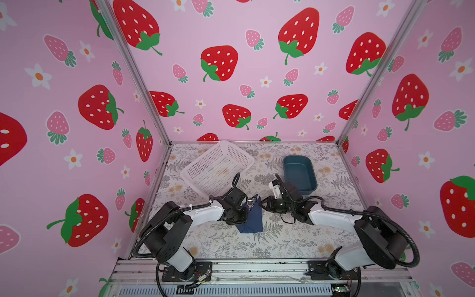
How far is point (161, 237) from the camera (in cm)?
45.1
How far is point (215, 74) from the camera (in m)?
0.929
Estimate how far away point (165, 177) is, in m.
1.065
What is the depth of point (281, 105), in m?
1.076
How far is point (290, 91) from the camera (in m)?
1.007
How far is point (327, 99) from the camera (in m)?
1.043
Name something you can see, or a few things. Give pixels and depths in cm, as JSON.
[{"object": "teal plastic tray", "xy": [299, 173], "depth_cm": 110.8}]
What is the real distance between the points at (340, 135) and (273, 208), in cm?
80.4
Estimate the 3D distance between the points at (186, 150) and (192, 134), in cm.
11.4
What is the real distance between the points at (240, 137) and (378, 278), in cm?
100.4
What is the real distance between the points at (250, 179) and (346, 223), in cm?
60.5
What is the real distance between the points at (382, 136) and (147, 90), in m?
1.238
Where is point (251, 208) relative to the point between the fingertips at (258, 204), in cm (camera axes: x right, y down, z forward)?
-3.2, 3.7, 7.3
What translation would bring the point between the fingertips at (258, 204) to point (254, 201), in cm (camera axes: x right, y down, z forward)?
-1.6, 0.6, 9.5
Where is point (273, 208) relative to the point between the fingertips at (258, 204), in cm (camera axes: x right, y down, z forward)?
5.7, -0.3, -8.6
